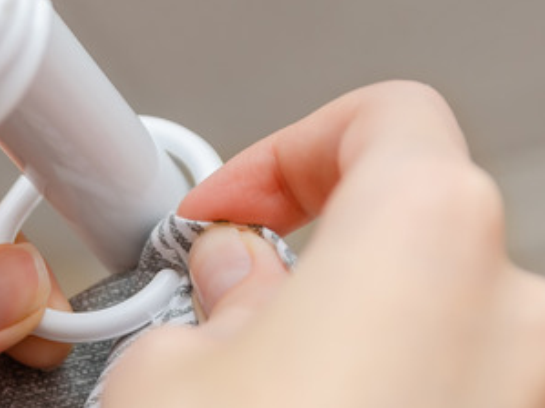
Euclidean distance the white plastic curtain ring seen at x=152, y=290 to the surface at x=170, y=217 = 1.6 centimeters
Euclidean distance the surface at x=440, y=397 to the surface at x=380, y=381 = 1.0 centimeters
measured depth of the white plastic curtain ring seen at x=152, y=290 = 36.1 centimeters
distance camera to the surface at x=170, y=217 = 35.5 centimeters
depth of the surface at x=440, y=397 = 27.3 centimeters
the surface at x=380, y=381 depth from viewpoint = 27.0 centimeters
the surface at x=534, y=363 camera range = 28.5 centimeters
